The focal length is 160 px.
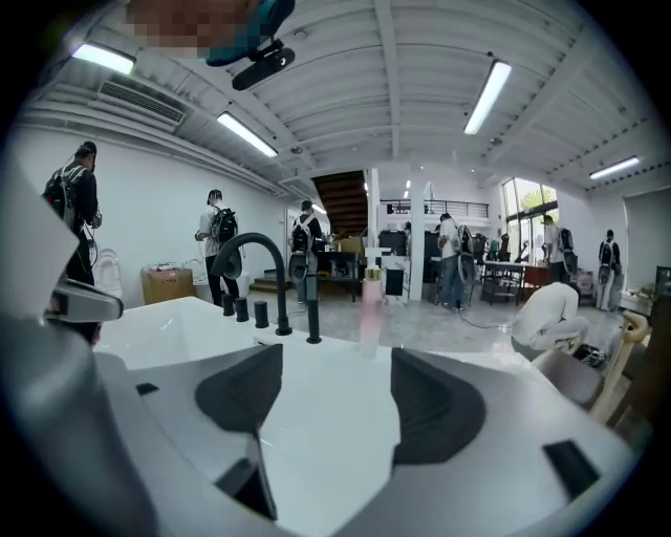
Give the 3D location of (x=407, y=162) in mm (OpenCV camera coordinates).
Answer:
(1337, -2025, 2540)

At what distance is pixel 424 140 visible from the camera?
83.12 inches

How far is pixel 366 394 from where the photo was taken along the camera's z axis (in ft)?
0.78

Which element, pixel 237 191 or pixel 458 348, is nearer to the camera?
pixel 458 348

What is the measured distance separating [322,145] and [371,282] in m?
3.20

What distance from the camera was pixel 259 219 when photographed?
12.036ft

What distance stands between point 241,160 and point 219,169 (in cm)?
59.3

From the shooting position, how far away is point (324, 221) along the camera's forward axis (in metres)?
5.49

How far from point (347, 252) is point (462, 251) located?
1.78 m

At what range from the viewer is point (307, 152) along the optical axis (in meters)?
2.64

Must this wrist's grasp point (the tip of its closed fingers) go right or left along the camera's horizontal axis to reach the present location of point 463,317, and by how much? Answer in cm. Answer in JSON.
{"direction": "right", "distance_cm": 181.0}

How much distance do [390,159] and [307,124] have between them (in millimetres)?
1631

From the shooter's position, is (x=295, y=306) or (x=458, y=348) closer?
(x=458, y=348)

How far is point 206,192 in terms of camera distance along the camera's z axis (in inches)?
90.37

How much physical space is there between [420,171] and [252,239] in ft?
10.94

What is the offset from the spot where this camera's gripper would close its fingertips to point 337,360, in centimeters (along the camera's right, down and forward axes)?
(0.7, 16.3, 23.3)

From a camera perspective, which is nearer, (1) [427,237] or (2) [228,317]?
(2) [228,317]

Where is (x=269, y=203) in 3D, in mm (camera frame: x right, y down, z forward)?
(-1830, -1749, 3945)

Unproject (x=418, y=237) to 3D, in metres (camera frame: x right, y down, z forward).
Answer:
(1.460, -0.547, 2.618)

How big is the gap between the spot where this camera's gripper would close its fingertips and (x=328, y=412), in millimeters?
203

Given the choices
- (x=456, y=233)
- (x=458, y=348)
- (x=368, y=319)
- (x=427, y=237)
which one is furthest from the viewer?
(x=427, y=237)

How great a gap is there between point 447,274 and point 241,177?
4301 millimetres

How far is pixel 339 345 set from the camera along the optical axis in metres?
0.40

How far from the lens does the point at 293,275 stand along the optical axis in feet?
8.02

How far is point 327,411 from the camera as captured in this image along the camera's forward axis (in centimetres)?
20.3

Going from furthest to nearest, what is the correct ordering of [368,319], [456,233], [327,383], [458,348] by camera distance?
[456,233] > [458,348] > [368,319] > [327,383]

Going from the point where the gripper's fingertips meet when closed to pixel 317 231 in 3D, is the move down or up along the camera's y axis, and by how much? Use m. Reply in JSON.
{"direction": "up", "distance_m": 0.608}
